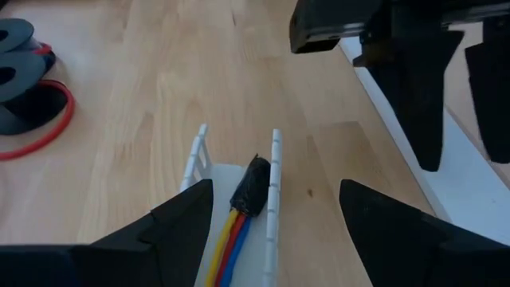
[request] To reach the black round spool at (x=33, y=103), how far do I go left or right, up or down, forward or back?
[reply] Left by 213 millimetres, up by 13 millimetres and forward by 133 millimetres
